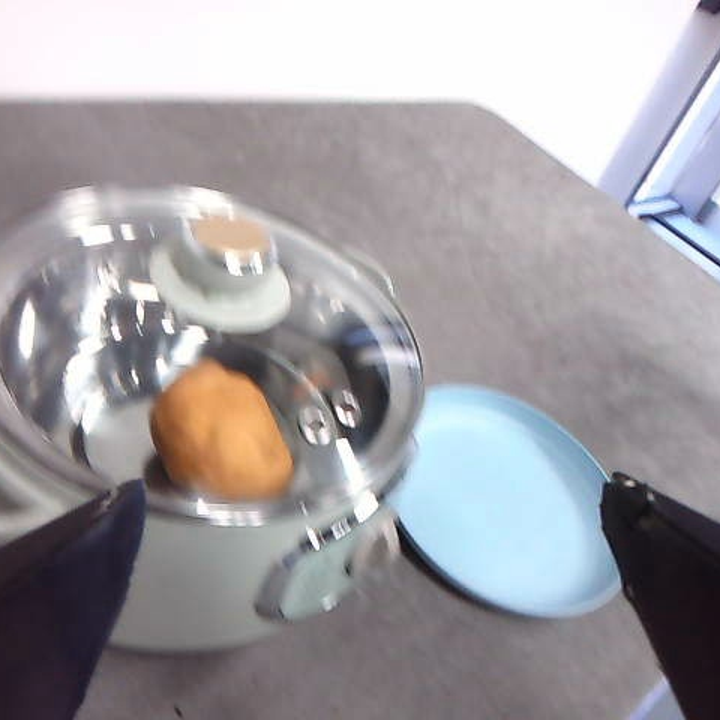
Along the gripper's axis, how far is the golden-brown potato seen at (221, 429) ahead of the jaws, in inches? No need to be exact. 8 in
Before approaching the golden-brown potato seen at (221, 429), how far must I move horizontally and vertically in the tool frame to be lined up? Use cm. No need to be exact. left by 8 cm, down by 9 cm
